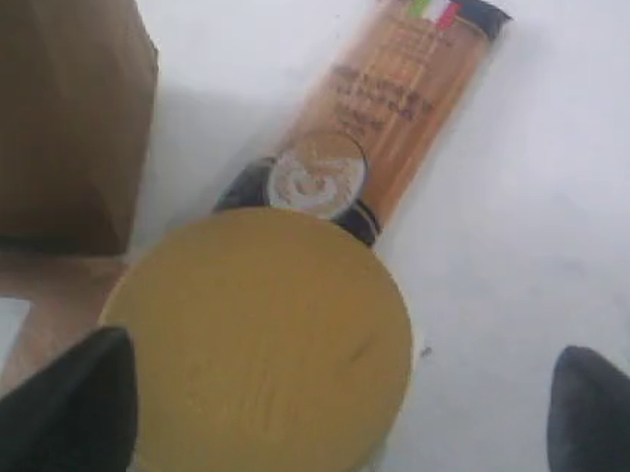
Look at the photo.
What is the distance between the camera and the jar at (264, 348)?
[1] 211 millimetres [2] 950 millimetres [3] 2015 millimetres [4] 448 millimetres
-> [1] 211 millimetres
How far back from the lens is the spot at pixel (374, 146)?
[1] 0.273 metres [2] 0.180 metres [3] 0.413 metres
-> [3] 0.413 metres
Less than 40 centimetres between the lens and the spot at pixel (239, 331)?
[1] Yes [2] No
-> [1] Yes
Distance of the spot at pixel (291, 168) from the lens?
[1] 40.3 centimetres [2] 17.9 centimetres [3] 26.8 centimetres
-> [1] 40.3 centimetres
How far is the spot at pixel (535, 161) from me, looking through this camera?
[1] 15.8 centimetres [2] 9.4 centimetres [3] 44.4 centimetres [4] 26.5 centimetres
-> [3] 44.4 centimetres
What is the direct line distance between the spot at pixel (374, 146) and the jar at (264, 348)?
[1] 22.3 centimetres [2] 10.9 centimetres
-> [1] 22.3 centimetres
